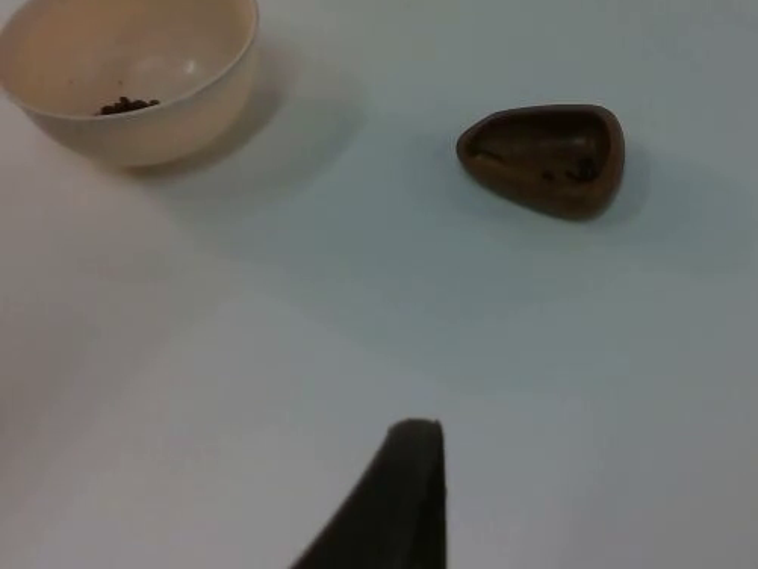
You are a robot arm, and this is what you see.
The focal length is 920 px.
Suppose the cup gets nudged to the right in the picture; would it end up more centred?
no
Would the cup have to move rightward in the picture to reach its centre?
no
